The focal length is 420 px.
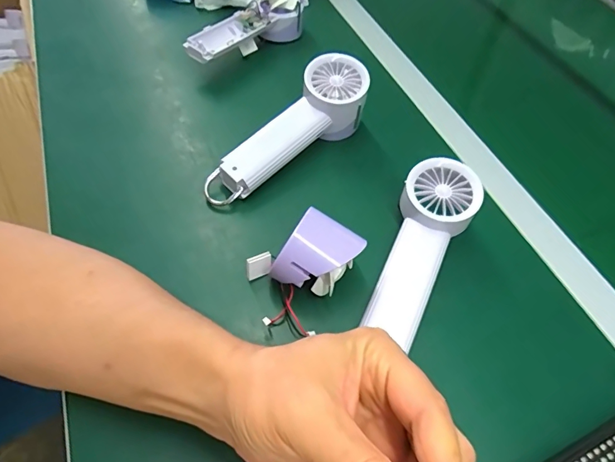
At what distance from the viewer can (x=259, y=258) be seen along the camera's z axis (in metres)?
0.34

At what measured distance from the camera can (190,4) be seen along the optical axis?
0.61 meters

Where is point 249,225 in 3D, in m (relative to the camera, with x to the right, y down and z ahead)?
(-0.053, -0.005, 0.384)

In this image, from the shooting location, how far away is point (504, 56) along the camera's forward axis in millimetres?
954

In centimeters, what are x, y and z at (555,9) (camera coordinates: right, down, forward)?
(47.0, -42.0, 80.1)

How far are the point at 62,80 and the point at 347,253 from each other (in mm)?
417

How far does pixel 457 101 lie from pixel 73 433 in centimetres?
114.6

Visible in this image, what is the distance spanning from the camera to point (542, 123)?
98.4 cm

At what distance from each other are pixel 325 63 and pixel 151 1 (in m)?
0.34

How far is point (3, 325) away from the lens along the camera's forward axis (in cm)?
24.4

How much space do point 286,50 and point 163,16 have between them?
0.19 meters

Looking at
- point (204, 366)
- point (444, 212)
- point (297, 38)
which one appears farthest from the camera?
point (297, 38)

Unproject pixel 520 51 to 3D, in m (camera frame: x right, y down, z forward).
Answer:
(0.464, -0.390, 0.920)

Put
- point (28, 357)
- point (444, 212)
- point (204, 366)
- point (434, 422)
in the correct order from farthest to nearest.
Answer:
point (444, 212) > point (28, 357) > point (204, 366) > point (434, 422)

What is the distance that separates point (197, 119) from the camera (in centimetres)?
46.0

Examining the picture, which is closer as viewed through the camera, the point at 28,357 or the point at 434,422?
the point at 434,422

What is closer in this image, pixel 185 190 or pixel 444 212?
pixel 444 212

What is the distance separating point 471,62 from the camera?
1048 mm

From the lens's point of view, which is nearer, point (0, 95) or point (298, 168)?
point (298, 168)

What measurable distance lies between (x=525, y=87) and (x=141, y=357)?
1.02 m

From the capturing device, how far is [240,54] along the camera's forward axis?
0.52 metres

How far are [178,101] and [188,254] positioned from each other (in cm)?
20.1

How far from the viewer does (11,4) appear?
2.587ft
